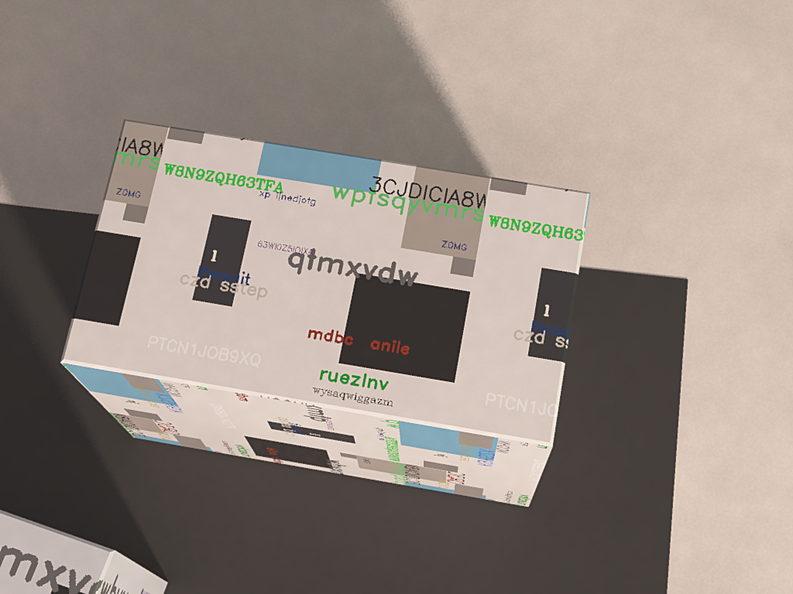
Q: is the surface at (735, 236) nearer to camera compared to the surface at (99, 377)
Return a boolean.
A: false
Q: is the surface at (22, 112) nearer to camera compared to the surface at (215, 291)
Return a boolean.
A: false
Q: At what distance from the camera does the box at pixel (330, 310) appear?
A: 344 mm
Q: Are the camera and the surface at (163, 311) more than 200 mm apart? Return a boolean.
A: true
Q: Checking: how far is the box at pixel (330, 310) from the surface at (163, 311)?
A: 41 mm
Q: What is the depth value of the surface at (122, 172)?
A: 357 mm
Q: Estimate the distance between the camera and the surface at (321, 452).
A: 393 mm
